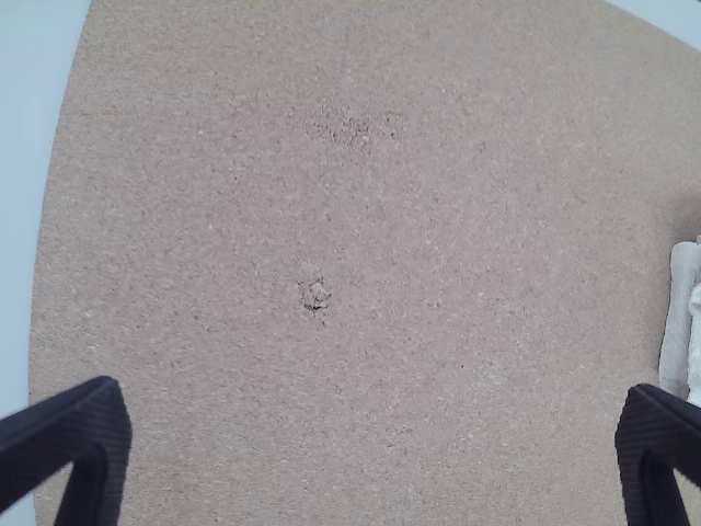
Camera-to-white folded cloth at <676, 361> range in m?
0.291
